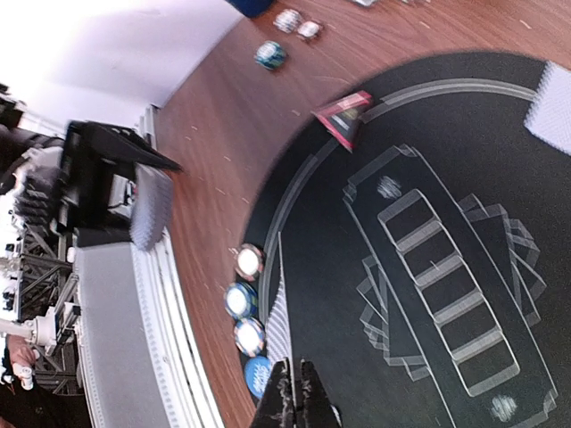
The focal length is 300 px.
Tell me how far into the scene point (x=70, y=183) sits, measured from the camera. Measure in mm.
200mm, roughly.
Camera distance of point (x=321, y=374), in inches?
That's 10.3in.
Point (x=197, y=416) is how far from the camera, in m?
Approximately 0.340m.
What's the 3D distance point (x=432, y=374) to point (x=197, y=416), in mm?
~318mm
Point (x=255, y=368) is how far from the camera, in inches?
Maybe 11.9in.
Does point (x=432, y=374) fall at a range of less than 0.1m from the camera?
No
